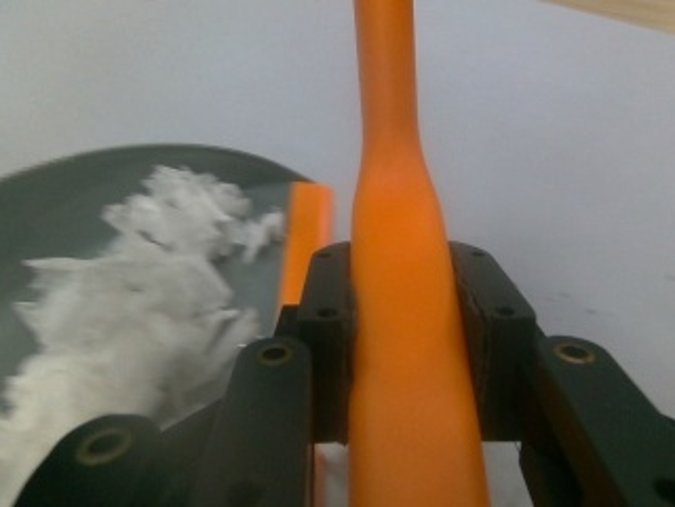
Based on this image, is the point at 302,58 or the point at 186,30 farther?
the point at 186,30

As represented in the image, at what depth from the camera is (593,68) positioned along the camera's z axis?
0.249 m

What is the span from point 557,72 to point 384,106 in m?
0.168

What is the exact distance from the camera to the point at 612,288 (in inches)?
6.52

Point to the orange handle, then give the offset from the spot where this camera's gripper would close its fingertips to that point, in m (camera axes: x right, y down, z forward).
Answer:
(401,263), offset (-0.001, -0.004, -0.019)

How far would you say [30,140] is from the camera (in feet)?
0.808

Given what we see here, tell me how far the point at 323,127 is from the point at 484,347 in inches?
7.11

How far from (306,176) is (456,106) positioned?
0.295ft

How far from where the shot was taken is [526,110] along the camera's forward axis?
0.231m

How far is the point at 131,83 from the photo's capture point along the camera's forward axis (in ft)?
0.893

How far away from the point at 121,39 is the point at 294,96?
5.53 inches

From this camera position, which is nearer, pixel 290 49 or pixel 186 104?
pixel 186 104

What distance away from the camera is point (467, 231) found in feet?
0.613

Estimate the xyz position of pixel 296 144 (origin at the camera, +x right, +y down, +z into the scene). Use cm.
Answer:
(-2.0, -5.4, 22.8)

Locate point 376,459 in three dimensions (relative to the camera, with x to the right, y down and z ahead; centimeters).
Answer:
(0.6, 3.1, 6.9)

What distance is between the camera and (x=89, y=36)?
0.311m

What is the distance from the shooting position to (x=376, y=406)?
74 millimetres
